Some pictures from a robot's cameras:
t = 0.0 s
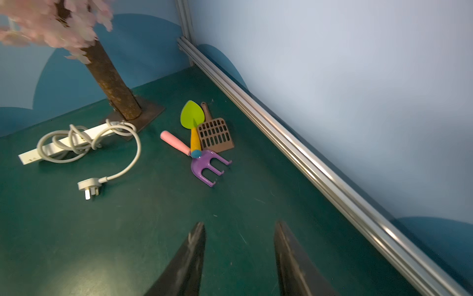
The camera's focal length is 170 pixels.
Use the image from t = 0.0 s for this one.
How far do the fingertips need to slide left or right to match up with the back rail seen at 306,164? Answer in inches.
right by 5.3 in
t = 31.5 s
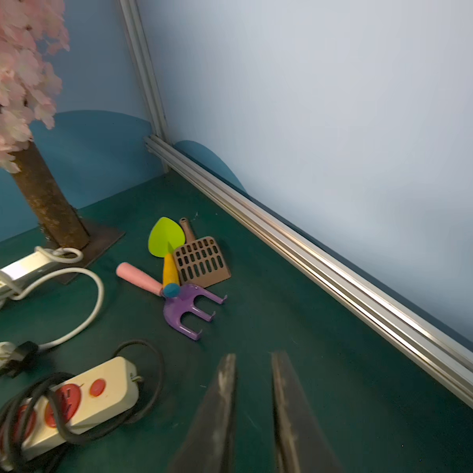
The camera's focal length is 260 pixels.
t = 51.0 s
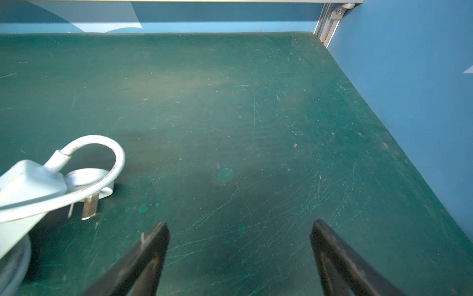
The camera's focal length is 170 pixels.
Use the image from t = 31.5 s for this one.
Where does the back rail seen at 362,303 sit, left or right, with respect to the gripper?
right
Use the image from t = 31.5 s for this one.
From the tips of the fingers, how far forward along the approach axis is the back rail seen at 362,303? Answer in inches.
7.3 in
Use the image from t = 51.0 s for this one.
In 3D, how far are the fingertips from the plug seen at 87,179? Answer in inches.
5.8 in
